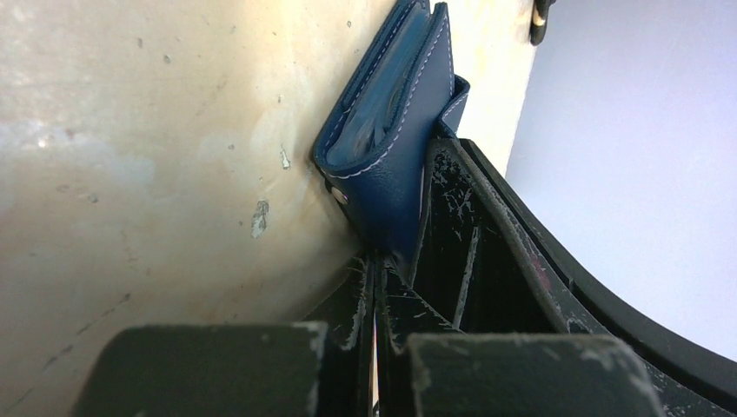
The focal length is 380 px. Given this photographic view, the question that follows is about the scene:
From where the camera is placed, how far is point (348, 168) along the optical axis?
96mm

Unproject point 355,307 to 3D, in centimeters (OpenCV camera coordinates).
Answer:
(-0.5, 2.3, 8.8)

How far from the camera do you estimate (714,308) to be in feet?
2.033

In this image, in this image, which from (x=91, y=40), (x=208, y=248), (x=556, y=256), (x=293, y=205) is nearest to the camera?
(x=91, y=40)

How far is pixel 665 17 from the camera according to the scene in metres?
0.530

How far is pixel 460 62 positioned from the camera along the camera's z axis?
20.2 centimetres

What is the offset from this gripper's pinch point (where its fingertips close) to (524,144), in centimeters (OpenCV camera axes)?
(27.0, -13.4, 52.5)

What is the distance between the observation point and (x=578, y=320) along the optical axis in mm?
106

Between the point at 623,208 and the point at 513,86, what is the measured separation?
363 mm

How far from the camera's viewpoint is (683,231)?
604 mm

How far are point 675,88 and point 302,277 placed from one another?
67.1 cm

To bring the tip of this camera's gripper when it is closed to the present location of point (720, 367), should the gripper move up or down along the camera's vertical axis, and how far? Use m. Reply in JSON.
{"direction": "down", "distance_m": 0.026}

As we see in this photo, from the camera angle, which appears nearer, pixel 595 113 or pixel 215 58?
pixel 215 58

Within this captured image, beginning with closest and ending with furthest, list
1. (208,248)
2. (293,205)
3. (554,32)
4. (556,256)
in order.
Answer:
(208,248)
(293,205)
(556,256)
(554,32)

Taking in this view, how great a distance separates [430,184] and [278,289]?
0.232 feet

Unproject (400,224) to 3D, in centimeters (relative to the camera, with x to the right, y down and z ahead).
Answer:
(0.9, 0.6, 13.5)

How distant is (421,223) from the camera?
0.479 ft

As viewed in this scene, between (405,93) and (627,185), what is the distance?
0.650 m

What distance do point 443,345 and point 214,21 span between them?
0.202 ft

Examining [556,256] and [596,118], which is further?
[596,118]

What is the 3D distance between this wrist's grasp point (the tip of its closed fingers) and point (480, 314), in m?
0.046

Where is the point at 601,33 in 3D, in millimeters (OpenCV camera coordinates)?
(348, -268, 568)

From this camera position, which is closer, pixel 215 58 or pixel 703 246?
pixel 215 58

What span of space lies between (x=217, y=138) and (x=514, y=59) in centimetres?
37.4

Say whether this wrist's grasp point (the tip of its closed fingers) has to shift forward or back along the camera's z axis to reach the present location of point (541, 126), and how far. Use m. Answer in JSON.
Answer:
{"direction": "forward", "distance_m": 0.502}

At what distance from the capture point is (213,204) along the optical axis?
0.237 ft

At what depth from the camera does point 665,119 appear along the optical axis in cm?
56.8
